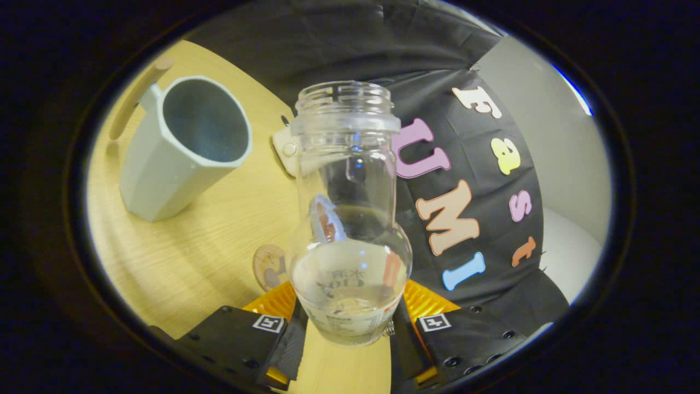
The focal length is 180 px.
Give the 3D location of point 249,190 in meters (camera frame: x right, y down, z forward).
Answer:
(-0.173, -0.026, 0.258)

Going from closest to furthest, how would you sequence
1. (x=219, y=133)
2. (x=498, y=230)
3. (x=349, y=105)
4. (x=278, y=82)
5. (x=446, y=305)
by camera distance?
(x=349, y=105) → (x=446, y=305) → (x=219, y=133) → (x=278, y=82) → (x=498, y=230)

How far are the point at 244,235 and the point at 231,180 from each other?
0.098m

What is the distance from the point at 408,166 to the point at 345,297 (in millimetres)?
874

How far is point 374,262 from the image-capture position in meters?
0.072

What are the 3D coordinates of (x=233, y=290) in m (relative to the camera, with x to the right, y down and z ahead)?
(-0.136, 0.110, 0.143)

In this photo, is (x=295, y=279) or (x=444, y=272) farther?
(x=444, y=272)

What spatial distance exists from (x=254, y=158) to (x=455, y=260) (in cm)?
100.5

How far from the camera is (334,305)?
0.235 ft

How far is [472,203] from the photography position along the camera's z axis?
81.8 cm

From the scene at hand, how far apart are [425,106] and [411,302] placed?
1138 millimetres

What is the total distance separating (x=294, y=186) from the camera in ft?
1.366

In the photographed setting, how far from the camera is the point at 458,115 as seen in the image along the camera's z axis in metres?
0.849

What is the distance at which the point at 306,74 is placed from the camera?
576mm

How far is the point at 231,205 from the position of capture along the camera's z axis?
207mm

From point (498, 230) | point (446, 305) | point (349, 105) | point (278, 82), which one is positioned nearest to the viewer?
point (349, 105)

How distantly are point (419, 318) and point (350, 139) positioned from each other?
102 mm

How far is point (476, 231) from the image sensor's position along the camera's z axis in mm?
810

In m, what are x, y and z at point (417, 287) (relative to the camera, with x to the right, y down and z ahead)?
(0.046, 0.069, 0.112)

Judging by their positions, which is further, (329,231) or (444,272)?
(444,272)

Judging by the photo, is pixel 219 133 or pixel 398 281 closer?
pixel 398 281

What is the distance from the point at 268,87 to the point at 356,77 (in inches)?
18.29

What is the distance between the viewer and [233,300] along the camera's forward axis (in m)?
0.134
